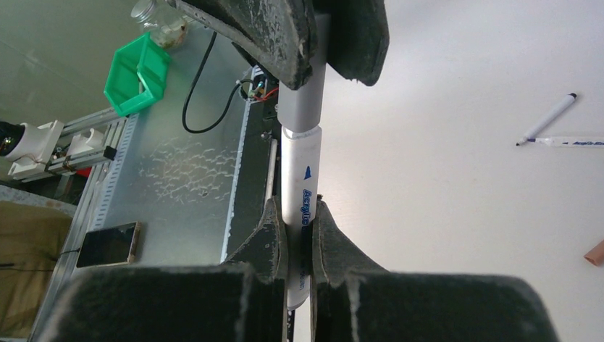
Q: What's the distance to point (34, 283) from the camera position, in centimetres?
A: About 78 cm from the camera.
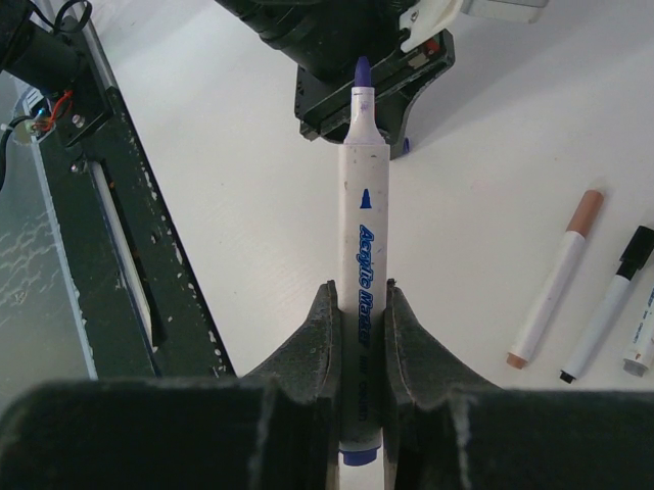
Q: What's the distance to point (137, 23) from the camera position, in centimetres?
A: About 55 cm from the camera.
